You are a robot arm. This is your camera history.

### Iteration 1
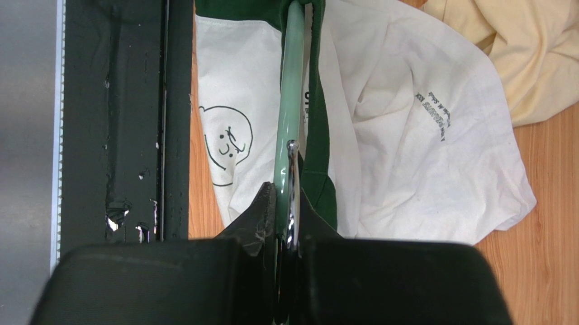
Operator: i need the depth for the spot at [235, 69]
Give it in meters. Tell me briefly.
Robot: Looks like 0.306m.
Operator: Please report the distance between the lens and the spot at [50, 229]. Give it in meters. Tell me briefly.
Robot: The depth is 0.356m.
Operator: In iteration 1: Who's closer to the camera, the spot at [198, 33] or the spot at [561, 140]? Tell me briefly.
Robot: The nearer one is the spot at [198, 33].
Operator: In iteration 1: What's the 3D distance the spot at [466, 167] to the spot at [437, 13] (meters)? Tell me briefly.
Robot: Looks like 0.187m.

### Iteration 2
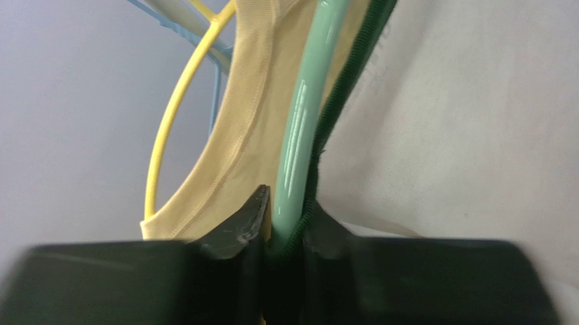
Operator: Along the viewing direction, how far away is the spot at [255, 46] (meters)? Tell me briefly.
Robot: 0.192m from the camera.
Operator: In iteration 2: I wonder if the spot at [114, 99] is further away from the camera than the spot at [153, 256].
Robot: yes
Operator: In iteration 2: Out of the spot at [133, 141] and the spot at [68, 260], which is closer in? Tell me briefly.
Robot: the spot at [68, 260]
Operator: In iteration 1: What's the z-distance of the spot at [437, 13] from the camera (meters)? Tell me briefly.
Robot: Roughly 0.341m.
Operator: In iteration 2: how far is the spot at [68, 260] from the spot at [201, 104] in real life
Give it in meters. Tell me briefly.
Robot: Somewhere around 0.608m.
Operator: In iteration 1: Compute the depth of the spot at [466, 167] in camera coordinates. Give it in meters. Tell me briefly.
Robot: Estimated at 0.350m.
